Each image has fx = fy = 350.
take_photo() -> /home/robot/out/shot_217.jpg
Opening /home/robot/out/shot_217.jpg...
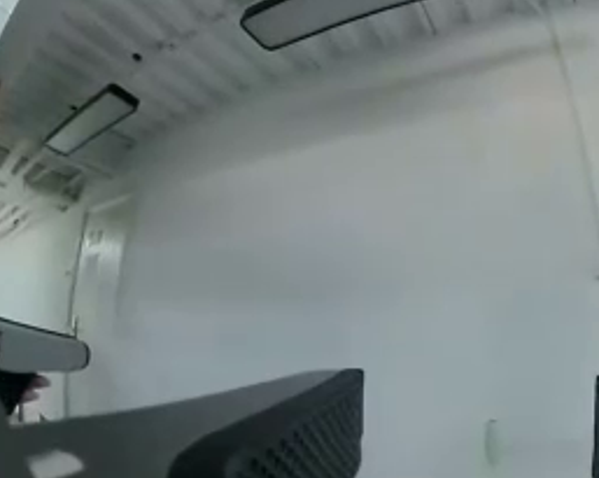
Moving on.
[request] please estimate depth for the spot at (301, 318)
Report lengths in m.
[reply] 1.52
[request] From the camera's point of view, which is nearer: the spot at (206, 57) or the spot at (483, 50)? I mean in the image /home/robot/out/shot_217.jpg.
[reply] spot at (483, 50)
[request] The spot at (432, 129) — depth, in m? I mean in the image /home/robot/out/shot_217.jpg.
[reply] 1.34
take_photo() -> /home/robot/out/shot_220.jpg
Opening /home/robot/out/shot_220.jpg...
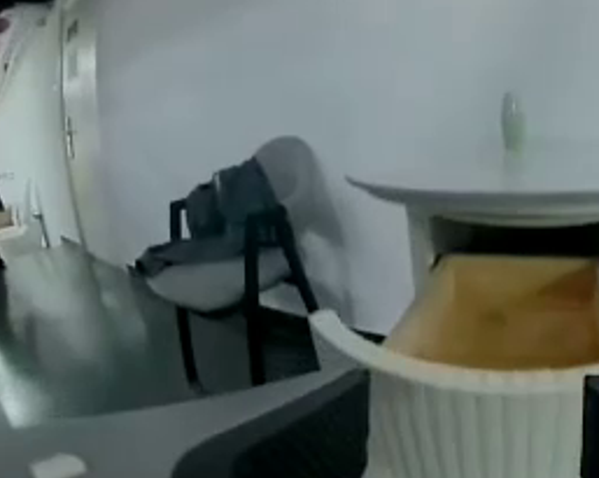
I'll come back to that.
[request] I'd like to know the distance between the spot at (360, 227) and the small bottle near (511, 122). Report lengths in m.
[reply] 0.62
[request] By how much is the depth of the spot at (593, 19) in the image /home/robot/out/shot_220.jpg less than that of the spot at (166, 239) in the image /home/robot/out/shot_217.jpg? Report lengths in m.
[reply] 1.75
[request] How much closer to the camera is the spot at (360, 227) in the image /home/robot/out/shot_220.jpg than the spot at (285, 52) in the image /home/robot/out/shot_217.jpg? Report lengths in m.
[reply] 0.68
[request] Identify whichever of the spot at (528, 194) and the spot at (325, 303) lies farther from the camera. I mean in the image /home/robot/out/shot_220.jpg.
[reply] spot at (325, 303)
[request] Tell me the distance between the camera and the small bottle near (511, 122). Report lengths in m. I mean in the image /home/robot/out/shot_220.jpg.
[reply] 0.58
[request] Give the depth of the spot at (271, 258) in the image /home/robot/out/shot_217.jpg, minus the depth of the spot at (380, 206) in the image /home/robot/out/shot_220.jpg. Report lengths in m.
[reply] 0.65
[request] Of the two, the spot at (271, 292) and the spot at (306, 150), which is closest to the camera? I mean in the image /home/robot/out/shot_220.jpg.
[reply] spot at (306, 150)
